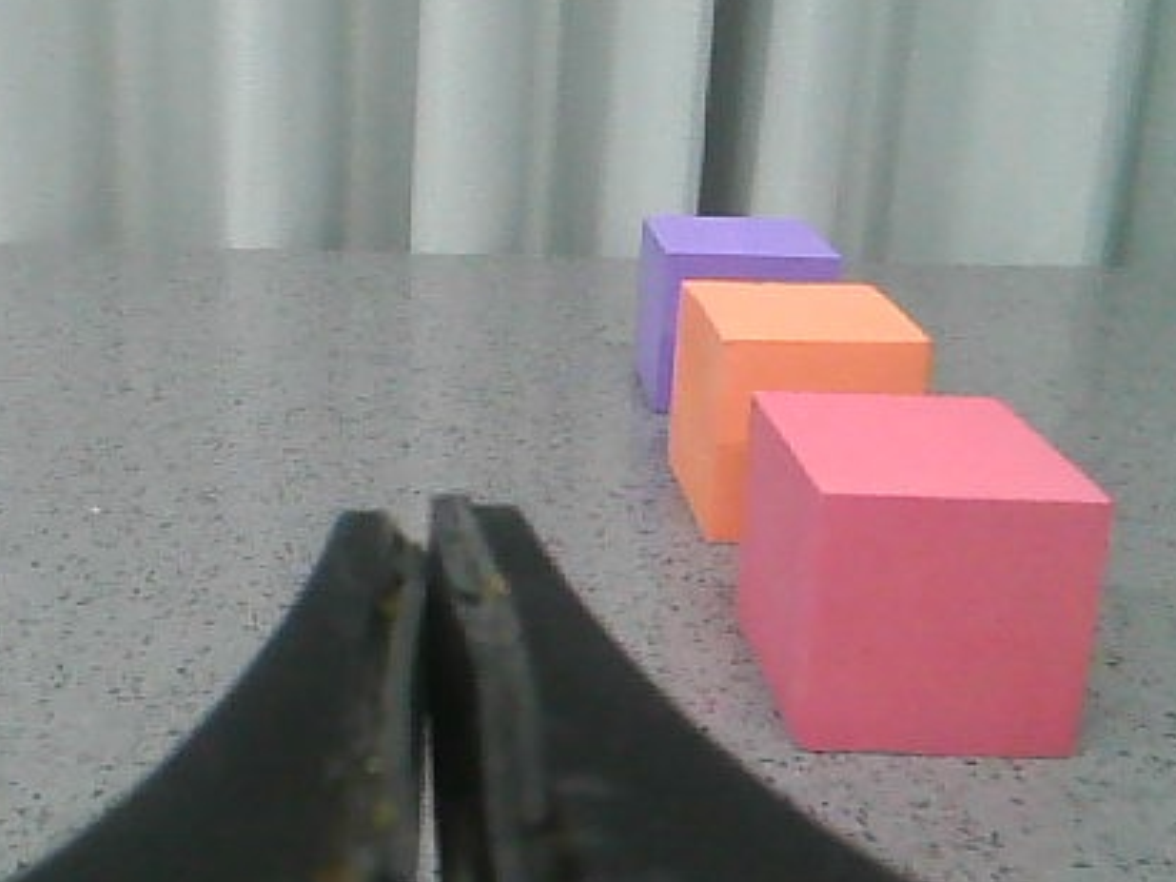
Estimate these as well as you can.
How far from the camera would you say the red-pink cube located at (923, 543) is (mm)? 290 millimetres.
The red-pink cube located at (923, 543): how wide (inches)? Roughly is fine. 3 inches.
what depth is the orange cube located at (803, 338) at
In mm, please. 386 millimetres.
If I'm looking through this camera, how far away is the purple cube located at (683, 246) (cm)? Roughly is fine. 49 centimetres.
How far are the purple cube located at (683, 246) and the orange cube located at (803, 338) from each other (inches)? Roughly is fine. 4 inches.
